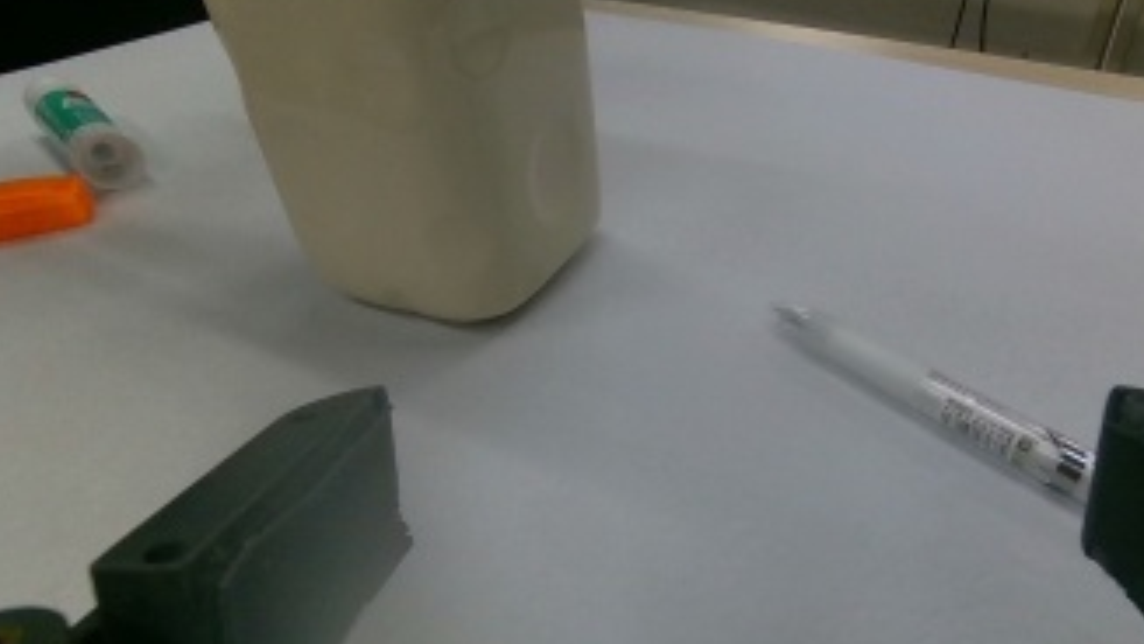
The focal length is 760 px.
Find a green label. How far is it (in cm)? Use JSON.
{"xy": [85, 127], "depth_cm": 31.2}
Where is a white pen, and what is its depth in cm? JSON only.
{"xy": [935, 397], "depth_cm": 19.4}
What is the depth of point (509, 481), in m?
0.19
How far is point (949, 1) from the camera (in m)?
1.32
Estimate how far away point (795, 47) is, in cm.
43.1
